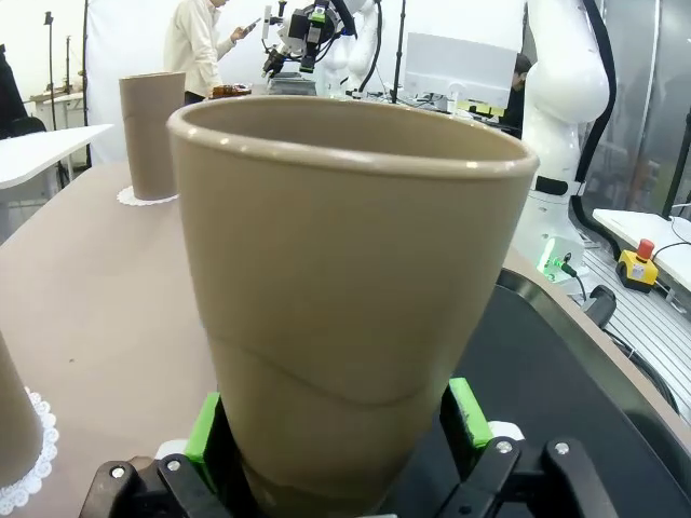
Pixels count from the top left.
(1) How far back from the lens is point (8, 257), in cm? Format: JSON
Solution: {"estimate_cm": 30.4}
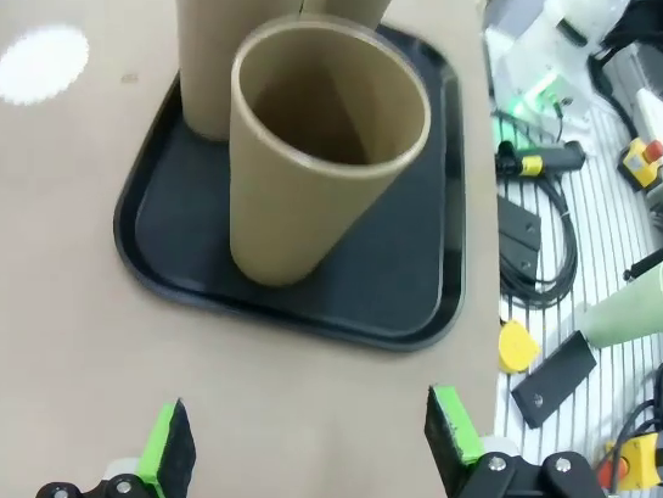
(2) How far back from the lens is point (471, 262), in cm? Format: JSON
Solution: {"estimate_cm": 36.3}
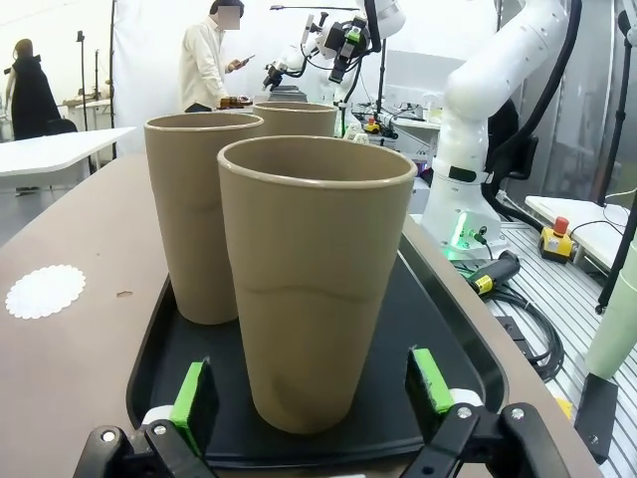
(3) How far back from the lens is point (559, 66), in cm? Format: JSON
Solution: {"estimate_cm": 50.5}
